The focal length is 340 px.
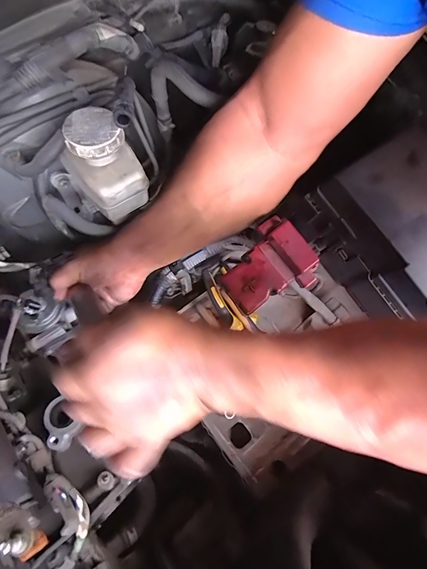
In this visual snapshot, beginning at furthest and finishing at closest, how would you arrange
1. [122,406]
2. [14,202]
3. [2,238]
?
[2,238] > [14,202] > [122,406]

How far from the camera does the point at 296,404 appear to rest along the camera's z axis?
220mm

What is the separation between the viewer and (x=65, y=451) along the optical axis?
0.40 meters

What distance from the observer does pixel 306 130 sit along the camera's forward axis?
29.9 centimetres

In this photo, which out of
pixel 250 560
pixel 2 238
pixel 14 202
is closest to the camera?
pixel 250 560

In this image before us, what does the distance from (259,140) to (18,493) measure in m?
0.38

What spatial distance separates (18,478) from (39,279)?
0.739 ft

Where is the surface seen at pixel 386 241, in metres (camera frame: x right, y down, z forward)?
(0.173, -0.043, 0.341)

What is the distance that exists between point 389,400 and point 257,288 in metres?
0.17

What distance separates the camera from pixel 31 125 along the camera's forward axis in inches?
14.66

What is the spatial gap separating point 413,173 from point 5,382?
544 millimetres

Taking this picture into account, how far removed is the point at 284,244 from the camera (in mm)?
352

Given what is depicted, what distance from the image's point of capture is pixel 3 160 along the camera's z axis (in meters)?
0.39

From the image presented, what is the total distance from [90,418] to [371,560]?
0.37 m

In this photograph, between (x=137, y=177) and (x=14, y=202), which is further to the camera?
(x=14, y=202)

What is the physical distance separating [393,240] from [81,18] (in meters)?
0.41

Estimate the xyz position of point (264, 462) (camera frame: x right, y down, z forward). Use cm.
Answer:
(6.9, 24.3, 46.4)

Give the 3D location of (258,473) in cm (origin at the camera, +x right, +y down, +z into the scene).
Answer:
(6.1, 25.5, 45.9)

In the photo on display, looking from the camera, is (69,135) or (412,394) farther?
(69,135)

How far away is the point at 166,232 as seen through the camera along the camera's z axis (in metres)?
0.39

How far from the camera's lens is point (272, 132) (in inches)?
12.31

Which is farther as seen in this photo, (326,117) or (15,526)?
(326,117)

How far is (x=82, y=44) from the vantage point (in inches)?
14.14
